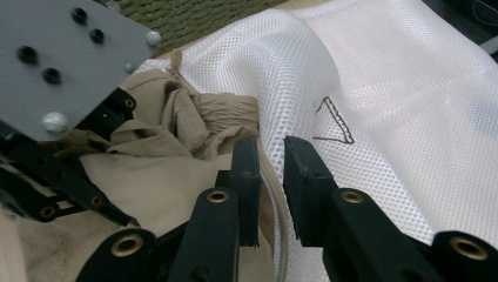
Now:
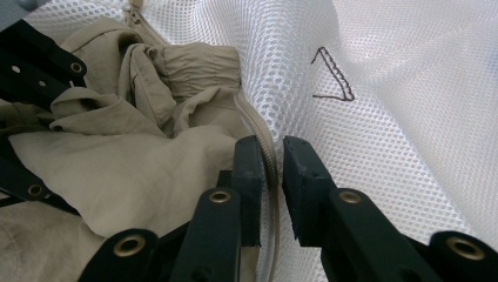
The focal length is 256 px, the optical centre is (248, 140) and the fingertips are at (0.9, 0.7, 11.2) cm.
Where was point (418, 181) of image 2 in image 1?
[408, 216]
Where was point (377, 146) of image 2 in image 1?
[373, 183]
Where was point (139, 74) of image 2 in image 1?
[182, 109]
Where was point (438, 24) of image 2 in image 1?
[423, 79]
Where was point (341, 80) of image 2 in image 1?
[342, 126]
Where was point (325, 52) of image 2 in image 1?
[330, 101]
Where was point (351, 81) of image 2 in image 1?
[351, 127]
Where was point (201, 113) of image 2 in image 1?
[227, 145]
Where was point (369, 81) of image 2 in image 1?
[365, 127]
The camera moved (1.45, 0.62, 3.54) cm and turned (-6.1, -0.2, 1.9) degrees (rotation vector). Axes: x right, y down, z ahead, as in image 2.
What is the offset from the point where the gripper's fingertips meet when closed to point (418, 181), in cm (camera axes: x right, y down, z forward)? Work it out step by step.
In image 1: (408, 216)
Lens distortion: small
With the camera's turn undone = (408, 216) rotated by (6.1, 0.2, -1.9) degrees = (407, 182)
Disparity in x = 407 - 418 = -11 px
Pixels from centre = 407 - 248 = 159 px
Depth = (focal length × move right - pixels from centre × move ahead) / disparity = (256 × 1.45 - 159 × 3.54) / (-11) = (371.2 - 562.86) / (-11) = -191.66 / (-11) = 17.4 cm
Right of the camera = (x - centre x) × depth / focal length = (418 - 248) × 17.4 / 256 = 11.6 cm
Down from the camera = (y - centre y) × depth / focal length = (181 - 140) × 17.4 / 256 = 2.8 cm
Offset = (right, down, depth) - fingertips = (11.6, 2.8, 17.4) - (0.9, 0.7, 11.2) = (10.7, 2.1, 6.2) cm
If I closed now, would that point be between the fingertips? no
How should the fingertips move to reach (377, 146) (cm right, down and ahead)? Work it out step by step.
In image 1: (373, 183)
Lens distortion: small
With the camera's turn undone = (373, 183) rotated by (6.1, 0.2, -1.9) degrees = (374, 151)
Disparity in y = 151 - 146 = 5 px, too small to triangulate
Estimated depth ≈ 19.2 cm
Right of the camera = (x - centre x) × depth / focal length = (377 - 248) × 19.2 / 256 = 9.7 cm
Down from the camera = (y - centre y) × depth / focal length = (146 - 140) × 19.2 / 256 = 0.4 cm
Offset = (right, down, depth) - fingertips = (9.7, 0.4, 19.2) - (0.9, 0.7, 11.2) = (8.8, -0.3, 8.0) cm
If I closed now, would that point be between the fingertips? no
